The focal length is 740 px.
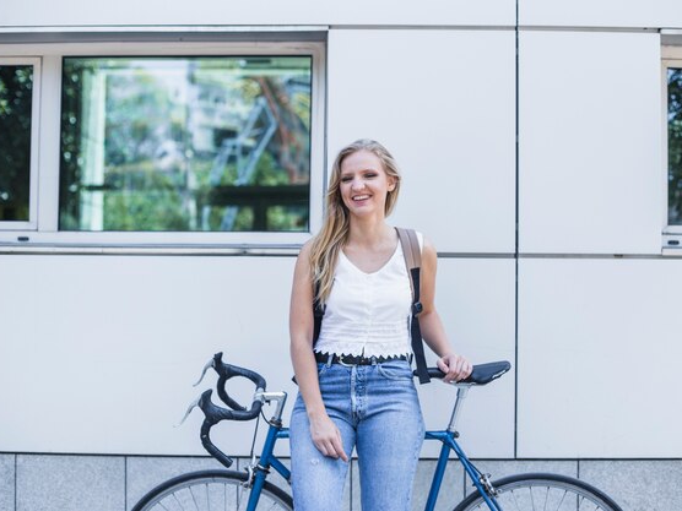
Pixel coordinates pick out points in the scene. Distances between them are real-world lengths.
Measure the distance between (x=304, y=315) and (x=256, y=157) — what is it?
4.69 meters

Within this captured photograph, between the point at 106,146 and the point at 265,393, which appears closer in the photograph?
the point at 265,393

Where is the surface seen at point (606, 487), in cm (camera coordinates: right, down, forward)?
(135, 118, 376)

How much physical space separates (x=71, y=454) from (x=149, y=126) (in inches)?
139

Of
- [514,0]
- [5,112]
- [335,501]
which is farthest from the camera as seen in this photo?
[5,112]

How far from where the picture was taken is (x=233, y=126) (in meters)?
6.93

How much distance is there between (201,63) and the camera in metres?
4.83

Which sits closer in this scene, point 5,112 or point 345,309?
point 345,309

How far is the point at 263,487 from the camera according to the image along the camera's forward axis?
3.00 metres

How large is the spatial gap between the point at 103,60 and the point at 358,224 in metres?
2.30

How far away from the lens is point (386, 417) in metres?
2.73

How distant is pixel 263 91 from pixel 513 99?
8.90 ft

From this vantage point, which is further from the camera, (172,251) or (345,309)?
(172,251)

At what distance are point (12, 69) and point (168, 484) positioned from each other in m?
2.60

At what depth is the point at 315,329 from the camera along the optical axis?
9.42 ft

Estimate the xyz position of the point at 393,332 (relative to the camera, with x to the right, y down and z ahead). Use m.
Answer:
(0.20, 0.29, 2.81)

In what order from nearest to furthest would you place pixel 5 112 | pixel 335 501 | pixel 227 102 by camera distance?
pixel 335 501 < pixel 5 112 < pixel 227 102

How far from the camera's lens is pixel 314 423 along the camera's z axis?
268cm

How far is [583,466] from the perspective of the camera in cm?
376

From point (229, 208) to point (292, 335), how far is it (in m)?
4.22

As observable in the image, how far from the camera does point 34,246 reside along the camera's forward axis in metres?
3.91

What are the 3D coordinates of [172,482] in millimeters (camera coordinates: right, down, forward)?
(-694, 933, 3071)

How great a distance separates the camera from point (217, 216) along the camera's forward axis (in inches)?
267
